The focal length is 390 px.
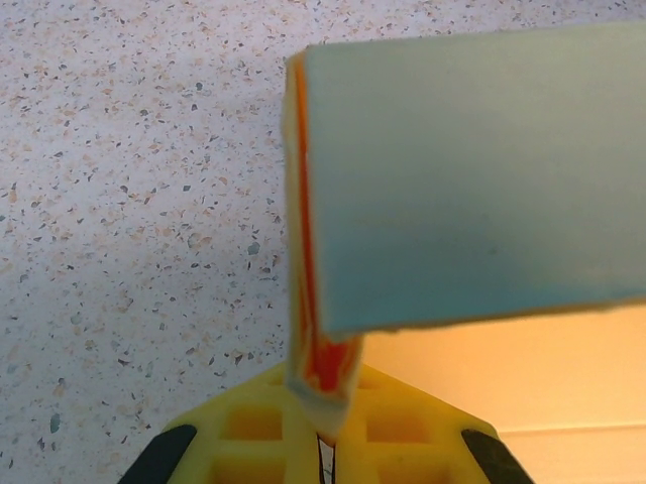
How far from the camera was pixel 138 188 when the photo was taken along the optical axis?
158 mm

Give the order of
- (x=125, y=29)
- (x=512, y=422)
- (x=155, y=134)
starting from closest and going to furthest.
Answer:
1. (x=512, y=422)
2. (x=155, y=134)
3. (x=125, y=29)

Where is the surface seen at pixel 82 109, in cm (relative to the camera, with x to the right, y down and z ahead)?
(-10.7, -5.9, 17.4)

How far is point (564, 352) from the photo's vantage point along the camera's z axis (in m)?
0.12

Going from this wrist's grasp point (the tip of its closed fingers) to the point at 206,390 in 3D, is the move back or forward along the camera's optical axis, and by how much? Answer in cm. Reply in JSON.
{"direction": "forward", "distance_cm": 3.6}

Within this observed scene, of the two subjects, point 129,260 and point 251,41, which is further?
point 251,41

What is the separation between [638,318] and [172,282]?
0.16 meters

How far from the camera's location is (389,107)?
1.83 inches

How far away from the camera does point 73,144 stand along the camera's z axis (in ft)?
0.55

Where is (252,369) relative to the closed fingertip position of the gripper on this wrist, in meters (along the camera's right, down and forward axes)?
(-0.025, 0.008, 0.038)

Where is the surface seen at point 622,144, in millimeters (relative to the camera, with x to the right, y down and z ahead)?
(33, -11, 43)

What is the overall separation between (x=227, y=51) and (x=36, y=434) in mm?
169

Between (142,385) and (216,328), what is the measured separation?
0.098ft

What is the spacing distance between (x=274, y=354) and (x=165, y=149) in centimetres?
9.7

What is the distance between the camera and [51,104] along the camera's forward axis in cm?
17.5

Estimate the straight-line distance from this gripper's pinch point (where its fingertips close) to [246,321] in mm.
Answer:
52

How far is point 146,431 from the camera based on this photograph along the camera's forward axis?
0.12 metres

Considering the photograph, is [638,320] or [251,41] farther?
[251,41]

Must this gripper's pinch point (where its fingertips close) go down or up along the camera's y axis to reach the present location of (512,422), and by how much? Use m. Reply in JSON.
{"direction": "down", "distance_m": 0.022}

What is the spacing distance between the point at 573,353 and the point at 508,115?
11.2 centimetres

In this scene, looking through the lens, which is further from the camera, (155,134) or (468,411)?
(155,134)

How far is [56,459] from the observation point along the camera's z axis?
0.12m

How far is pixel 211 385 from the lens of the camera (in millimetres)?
129

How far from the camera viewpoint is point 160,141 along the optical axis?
166mm

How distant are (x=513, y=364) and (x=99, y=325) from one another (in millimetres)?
141

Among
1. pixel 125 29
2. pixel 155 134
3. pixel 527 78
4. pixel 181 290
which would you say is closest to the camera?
pixel 527 78

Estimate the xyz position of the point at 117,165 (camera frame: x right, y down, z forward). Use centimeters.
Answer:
(-8.5, -3.1, 16.2)
